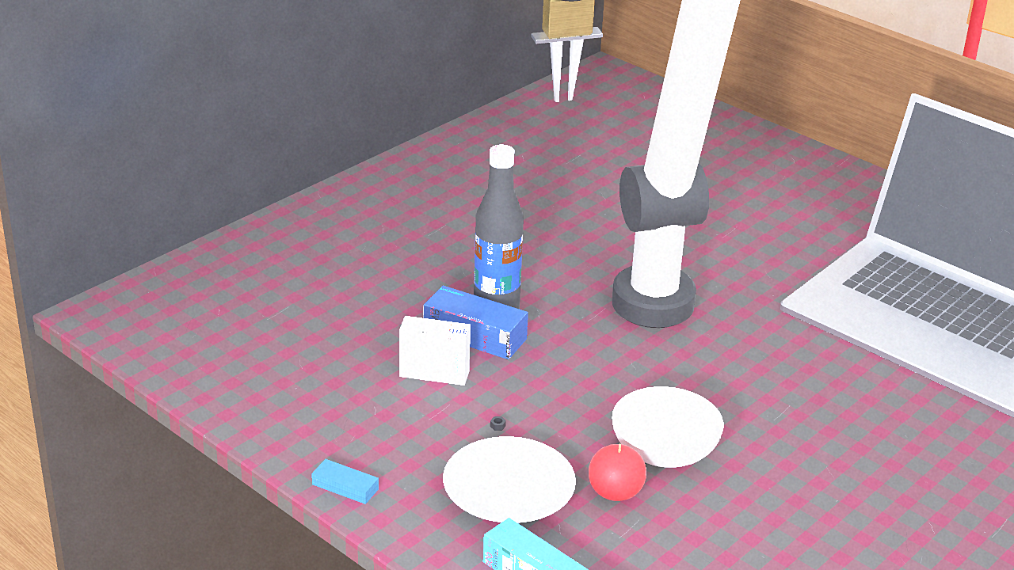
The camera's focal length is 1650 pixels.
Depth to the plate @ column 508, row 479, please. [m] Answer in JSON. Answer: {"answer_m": 1.84}
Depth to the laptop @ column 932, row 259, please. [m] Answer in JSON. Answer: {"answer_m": 2.23}
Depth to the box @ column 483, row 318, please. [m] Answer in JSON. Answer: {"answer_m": 2.04}
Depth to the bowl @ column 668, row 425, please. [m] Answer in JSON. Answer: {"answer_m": 1.93}
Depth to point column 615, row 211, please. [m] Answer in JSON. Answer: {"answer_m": 2.34}
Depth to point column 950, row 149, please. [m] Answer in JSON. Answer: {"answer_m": 2.19}
